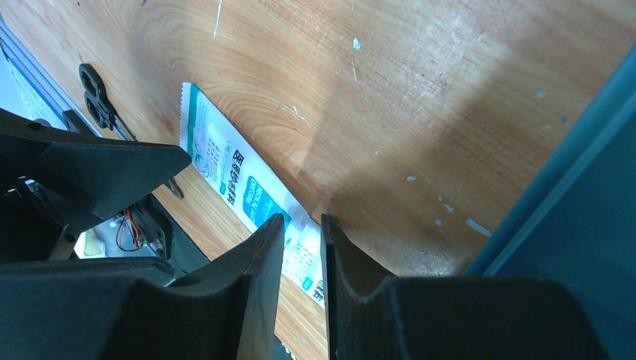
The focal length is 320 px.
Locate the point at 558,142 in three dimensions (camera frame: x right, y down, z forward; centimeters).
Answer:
(6.0, -0.9, 7.8)

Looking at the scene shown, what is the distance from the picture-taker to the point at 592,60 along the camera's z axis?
68 mm

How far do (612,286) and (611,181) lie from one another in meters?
0.030

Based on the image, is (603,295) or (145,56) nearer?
(603,295)

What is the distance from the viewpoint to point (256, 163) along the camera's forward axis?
161 mm

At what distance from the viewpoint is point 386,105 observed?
0.105 meters

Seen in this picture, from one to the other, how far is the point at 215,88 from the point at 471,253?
0.137 metres

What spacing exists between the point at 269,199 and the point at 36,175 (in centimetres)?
13.1

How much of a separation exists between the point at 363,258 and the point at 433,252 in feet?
0.134

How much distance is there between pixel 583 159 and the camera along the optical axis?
7.4 centimetres

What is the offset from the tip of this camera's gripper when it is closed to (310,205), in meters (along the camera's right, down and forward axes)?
(0.004, -0.007, 0.005)

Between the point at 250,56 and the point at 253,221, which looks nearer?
the point at 250,56

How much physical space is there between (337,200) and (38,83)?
0.476 metres

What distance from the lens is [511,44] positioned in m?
0.076

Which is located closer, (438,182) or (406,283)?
(406,283)

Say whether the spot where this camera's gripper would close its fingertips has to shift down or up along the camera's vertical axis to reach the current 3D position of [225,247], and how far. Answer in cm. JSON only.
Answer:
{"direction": "down", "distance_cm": 3.3}

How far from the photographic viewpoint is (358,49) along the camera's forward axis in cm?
10.2

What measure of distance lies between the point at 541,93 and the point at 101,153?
20.0 centimetres

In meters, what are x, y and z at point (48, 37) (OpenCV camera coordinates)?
(-0.256, -0.135, 0.306)

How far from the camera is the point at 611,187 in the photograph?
71 mm

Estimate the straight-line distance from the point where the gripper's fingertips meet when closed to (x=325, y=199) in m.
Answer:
0.015

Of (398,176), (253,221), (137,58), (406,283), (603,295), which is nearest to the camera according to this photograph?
(406,283)

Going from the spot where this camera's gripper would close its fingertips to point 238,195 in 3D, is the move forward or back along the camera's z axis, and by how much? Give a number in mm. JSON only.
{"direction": "forward", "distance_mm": 34}

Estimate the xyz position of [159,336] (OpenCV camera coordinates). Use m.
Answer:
(-0.020, 0.020, 0.040)

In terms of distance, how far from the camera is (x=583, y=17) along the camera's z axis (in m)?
0.066

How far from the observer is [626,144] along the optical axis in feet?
0.218

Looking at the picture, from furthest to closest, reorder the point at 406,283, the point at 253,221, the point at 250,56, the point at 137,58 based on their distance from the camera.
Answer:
the point at 137,58, the point at 253,221, the point at 250,56, the point at 406,283
